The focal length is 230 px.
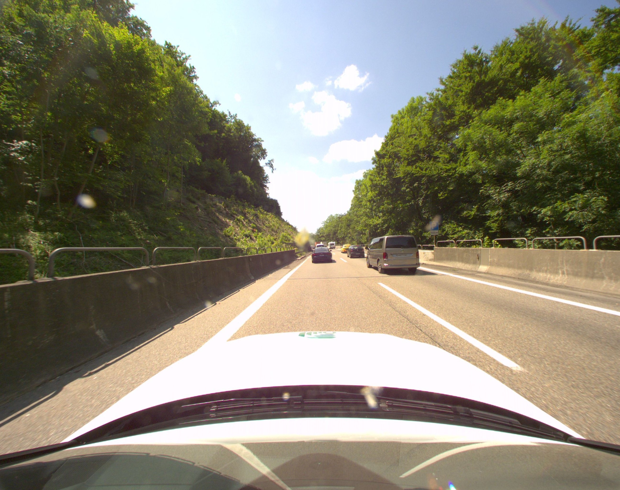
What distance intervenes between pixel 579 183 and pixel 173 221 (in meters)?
33.8

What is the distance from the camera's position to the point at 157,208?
2749 centimetres

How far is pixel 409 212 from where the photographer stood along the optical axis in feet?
96.1

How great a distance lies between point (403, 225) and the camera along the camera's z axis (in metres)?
36.0

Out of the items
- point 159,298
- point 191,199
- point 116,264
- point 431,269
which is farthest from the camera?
point 191,199

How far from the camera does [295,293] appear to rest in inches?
296

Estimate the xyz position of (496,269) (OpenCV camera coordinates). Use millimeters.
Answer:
(7975, 1100, 10149)

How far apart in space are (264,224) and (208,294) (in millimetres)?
44179

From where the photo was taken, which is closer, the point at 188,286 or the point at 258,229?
the point at 188,286

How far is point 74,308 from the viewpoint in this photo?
3193 mm

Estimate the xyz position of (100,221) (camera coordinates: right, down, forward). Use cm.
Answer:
(-1750, -176, 1899)

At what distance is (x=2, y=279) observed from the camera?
11369 millimetres

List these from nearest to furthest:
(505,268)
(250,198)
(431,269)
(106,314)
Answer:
(106,314) < (505,268) < (431,269) < (250,198)

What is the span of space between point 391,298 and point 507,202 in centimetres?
1493

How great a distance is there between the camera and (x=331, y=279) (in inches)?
409

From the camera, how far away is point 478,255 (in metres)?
11.0

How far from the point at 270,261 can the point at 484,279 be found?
11906 millimetres

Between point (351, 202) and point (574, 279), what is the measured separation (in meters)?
46.6

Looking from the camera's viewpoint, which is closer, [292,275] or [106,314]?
[106,314]

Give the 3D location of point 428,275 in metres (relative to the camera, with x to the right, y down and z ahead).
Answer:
(5.21, 1.47, 10.64)

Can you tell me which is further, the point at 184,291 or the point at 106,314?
the point at 184,291

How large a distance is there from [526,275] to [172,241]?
2454 centimetres

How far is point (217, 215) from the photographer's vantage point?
37.7m
